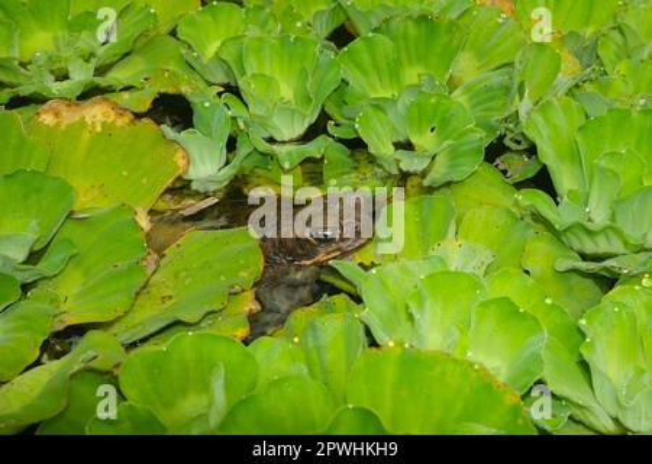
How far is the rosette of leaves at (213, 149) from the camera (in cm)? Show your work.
Opposite edges: (190, 99), (238, 170)
Real span ≈ 3.9 cm
Apparent span = √((238 - 190)² + (170 - 99)²) = 86 px
Focal length ≈ 1570 px
Distance from the camera = focal length · real span / apparent span = 1570 · 3.9 / 86 = 71.2 cm
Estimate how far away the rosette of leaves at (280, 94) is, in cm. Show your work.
Opposite edges: (285, 34), (285, 170)
Real span ≈ 6.3 cm
Apparent span = 170 - 34 = 136 px
Distance from the camera = focal length · real span / apparent span = 1570 · 6.3 / 136 = 72.7 cm
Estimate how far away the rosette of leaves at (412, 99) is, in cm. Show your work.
Opposite edges: (327, 101), (513, 101)
Real span ≈ 8.6 cm
Apparent span = 513 - 327 = 186 px
Distance from the camera = focal length · real span / apparent span = 1570 · 8.6 / 186 = 72.6 cm
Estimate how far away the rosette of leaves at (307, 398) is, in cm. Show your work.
Opposite edges: (118, 378), (516, 395)
Real span ≈ 14.9 cm
Apparent span = √((516 - 118)² + (395 - 378)²) = 398 px
Distance from the camera = focal length · real span / apparent span = 1570 · 14.9 / 398 = 58.8 cm
